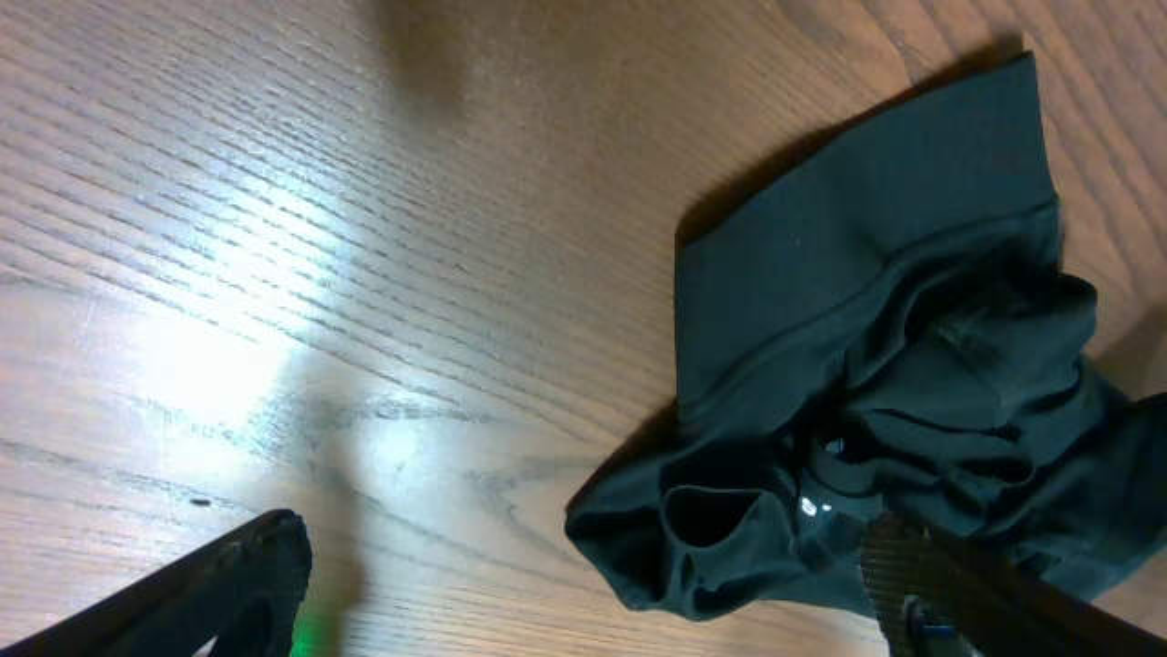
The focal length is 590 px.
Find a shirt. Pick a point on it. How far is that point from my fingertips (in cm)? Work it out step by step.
Where the fingertips would meet: at (581, 539), depth ≈ 9.5 cm
Shirt: at (876, 385), depth ≈ 26.8 cm
Forward = object depth - fingertip depth = 26.8 - 9.5 = 17.3 cm
Right of the fingertips ≈ 13.2 cm
Down from the fingertips ≈ -0.8 cm
Total distance = √(forward² + right² + down²) = √(17.3² + 13.2² + (-0.8)²) = 21.8 cm
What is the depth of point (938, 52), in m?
0.218
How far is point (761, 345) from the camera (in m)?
0.250
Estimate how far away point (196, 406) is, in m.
0.211
